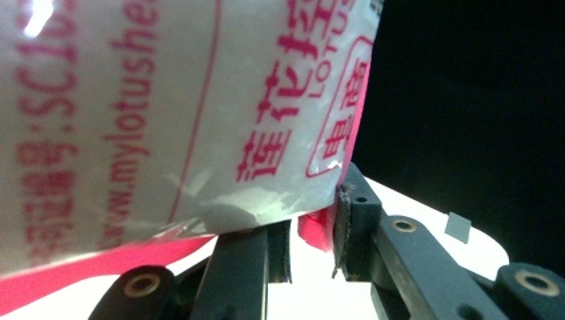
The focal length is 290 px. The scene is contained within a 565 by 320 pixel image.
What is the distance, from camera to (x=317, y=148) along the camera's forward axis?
0.06 meters

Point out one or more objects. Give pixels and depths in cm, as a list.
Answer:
- red-printed packet (165,114): 4.2 cm

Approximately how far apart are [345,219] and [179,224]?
0.04 metres

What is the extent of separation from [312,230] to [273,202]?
0.03m

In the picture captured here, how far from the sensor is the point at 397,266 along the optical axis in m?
0.06

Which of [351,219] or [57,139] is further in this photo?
[351,219]

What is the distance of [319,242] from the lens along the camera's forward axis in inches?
3.53

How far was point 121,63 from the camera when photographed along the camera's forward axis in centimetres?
3.6

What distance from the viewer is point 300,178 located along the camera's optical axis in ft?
0.22

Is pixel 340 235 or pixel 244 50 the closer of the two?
pixel 244 50

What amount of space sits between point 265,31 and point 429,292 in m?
0.05

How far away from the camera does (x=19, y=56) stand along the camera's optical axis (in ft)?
0.11

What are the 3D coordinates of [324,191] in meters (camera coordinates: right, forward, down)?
(0.011, 0.075, 0.008)

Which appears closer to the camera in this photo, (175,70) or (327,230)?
(175,70)

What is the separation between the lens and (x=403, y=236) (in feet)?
0.22

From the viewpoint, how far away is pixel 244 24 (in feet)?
0.14

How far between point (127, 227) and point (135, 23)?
0.03m

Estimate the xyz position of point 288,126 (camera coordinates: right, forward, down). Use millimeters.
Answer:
(1, 56, -7)
